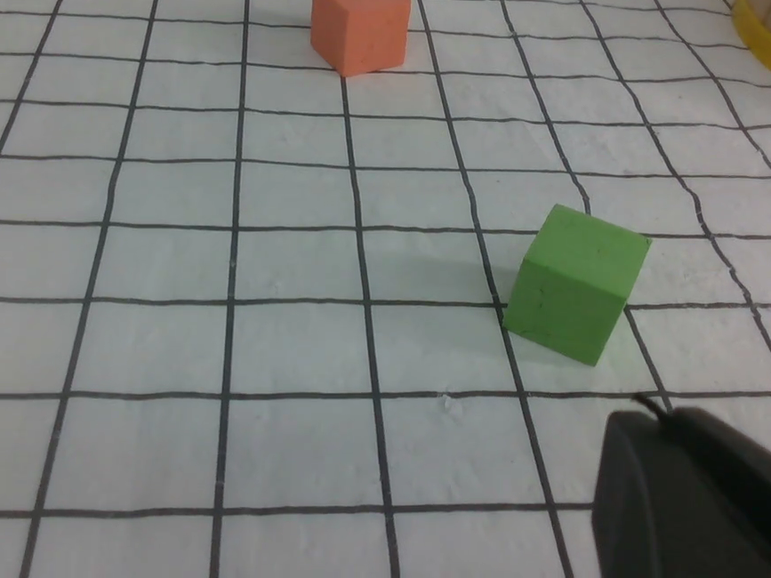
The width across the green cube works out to 3.7 cm.
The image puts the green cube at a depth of 27.9 cm.
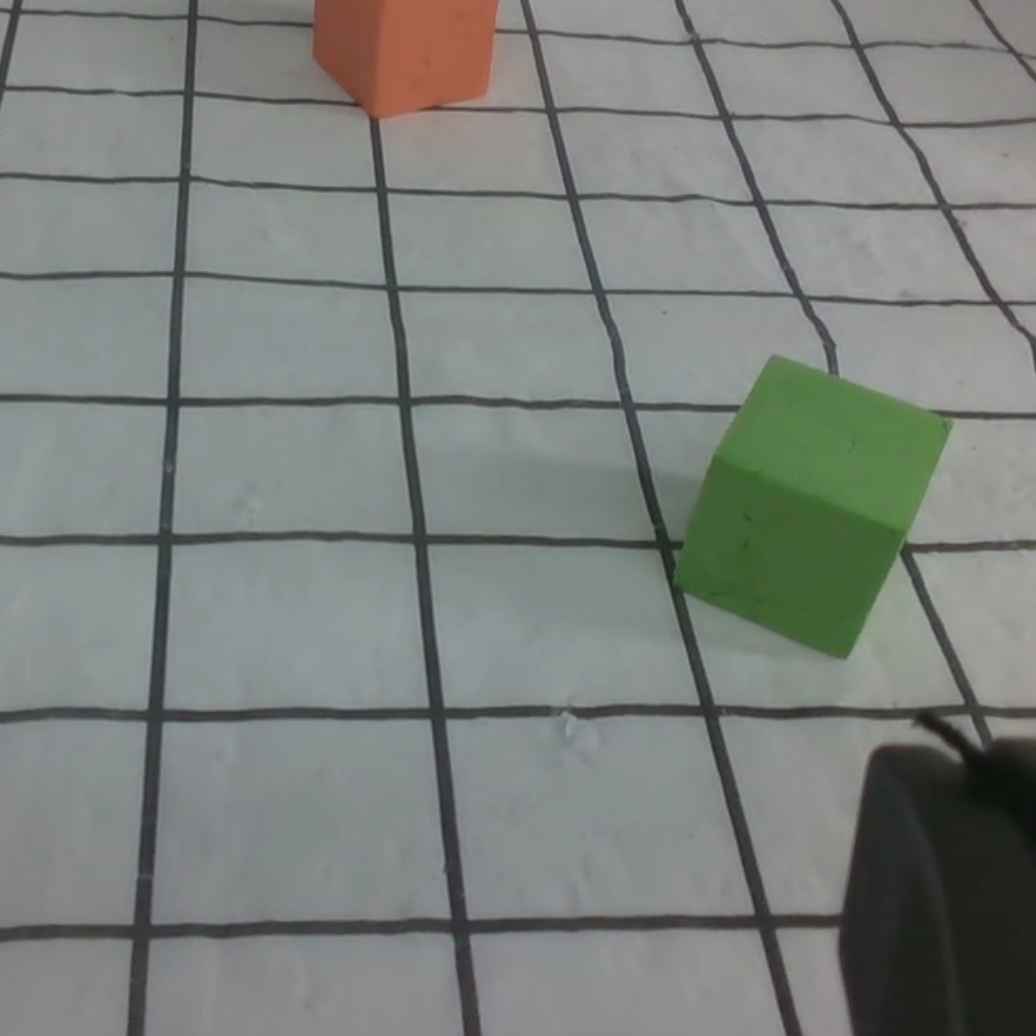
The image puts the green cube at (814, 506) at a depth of 27.8 cm.
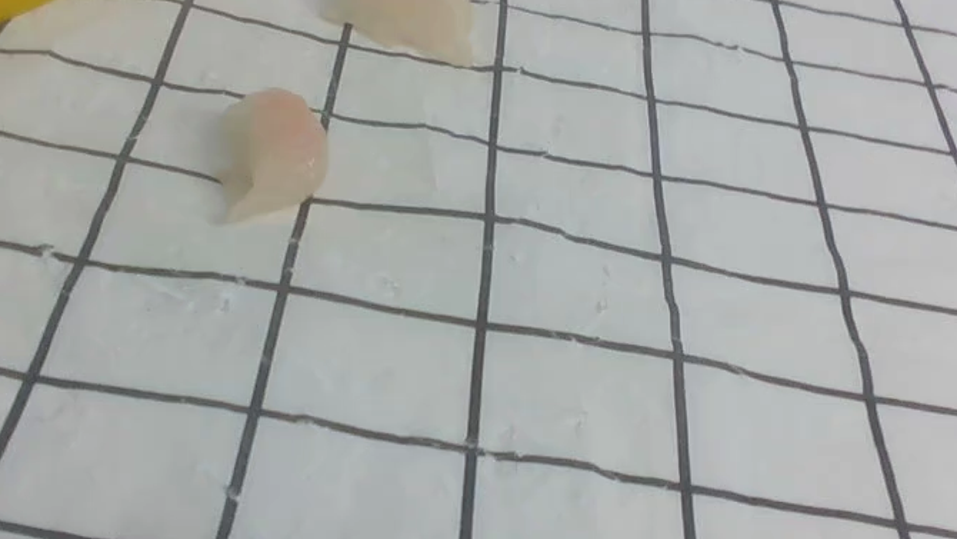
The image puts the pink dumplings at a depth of 34.5 cm.
